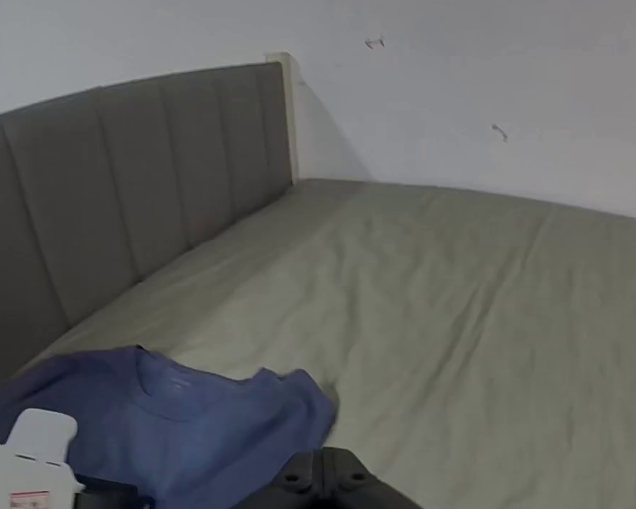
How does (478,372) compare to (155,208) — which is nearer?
(478,372)

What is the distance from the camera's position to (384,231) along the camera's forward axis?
81.9cm

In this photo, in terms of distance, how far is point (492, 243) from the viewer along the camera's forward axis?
29.13 inches

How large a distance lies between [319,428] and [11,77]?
2.445 meters

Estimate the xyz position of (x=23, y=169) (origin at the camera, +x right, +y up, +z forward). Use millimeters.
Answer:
(-413, 127, 473)

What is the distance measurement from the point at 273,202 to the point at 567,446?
90.2 centimetres

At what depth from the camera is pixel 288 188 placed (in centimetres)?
115.6

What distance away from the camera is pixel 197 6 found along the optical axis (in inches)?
44.87

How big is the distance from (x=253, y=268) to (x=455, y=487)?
0.501 meters

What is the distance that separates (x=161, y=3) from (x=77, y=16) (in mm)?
523

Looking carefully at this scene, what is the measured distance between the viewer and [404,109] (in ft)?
3.402

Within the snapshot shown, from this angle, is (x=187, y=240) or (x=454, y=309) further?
(x=187, y=240)

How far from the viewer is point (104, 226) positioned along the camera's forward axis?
621mm

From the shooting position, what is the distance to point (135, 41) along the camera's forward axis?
1.291m

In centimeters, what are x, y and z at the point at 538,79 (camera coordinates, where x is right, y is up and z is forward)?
(53.4, 43.6, 85.0)

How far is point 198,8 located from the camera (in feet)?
3.745

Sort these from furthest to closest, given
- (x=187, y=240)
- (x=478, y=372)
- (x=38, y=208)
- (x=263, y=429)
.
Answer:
(x=187, y=240) > (x=38, y=208) > (x=478, y=372) > (x=263, y=429)

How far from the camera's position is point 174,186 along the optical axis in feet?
2.493

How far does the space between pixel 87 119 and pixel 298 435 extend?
21.94 inches

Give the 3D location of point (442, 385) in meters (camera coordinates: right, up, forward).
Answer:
(0.140, -0.145, 0.428)

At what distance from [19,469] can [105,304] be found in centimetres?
47.9

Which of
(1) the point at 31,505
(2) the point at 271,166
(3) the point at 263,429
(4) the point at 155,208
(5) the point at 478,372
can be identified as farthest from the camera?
(2) the point at 271,166
